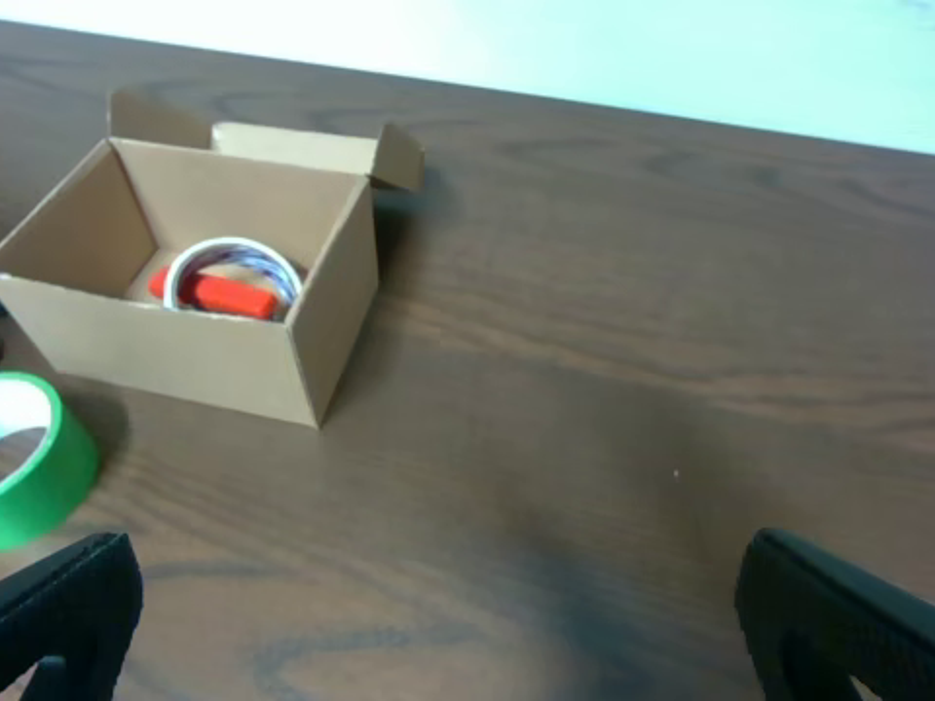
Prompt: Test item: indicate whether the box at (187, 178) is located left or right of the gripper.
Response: left

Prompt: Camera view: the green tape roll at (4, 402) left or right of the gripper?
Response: left

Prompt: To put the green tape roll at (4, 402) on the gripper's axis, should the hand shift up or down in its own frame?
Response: down

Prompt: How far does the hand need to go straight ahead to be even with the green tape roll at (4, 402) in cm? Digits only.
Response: 26

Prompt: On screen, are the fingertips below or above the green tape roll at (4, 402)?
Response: below

